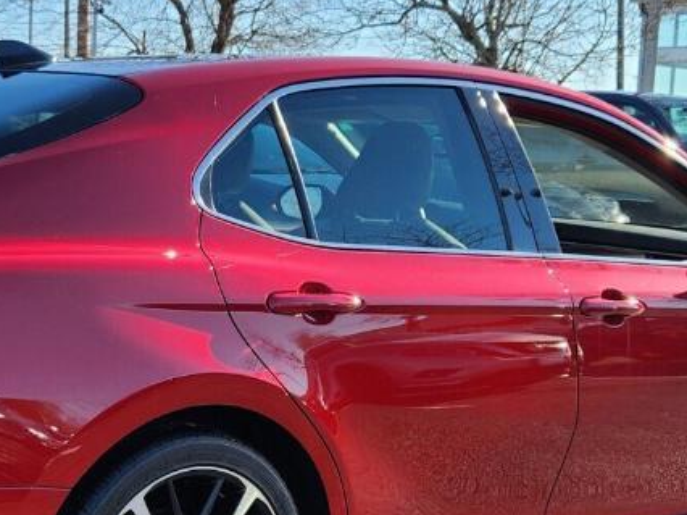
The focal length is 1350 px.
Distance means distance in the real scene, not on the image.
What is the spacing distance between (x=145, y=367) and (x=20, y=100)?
79 cm

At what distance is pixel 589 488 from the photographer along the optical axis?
3.58 meters

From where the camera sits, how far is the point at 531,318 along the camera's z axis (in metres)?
3.36

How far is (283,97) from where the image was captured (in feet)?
10.3

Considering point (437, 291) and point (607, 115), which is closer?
point (437, 291)

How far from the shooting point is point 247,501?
2.81 m

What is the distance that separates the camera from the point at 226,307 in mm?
2756

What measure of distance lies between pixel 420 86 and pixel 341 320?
0.79 m

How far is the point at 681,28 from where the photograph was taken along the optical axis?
37.1 m

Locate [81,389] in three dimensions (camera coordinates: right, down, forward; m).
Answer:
(-0.48, 0.24, 2.46)

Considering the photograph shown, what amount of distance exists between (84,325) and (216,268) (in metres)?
0.37

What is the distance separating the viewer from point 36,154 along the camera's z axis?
269 centimetres

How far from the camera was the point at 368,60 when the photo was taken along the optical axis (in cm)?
341

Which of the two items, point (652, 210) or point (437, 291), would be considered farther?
point (652, 210)

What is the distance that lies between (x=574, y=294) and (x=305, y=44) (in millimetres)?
25959

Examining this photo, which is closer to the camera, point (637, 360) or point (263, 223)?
point (263, 223)

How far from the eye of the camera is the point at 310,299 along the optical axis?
291cm

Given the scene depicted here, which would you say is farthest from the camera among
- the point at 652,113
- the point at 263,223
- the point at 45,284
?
the point at 652,113

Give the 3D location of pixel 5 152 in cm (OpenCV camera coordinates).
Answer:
(-68, -21, 269)

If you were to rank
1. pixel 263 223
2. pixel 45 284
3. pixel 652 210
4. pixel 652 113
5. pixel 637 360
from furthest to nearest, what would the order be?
1. pixel 652 113
2. pixel 652 210
3. pixel 637 360
4. pixel 263 223
5. pixel 45 284

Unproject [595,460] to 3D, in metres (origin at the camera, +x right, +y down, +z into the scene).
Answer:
(0.64, 0.52, 3.56)

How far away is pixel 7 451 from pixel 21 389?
0.11 meters

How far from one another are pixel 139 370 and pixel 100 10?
29.1 m
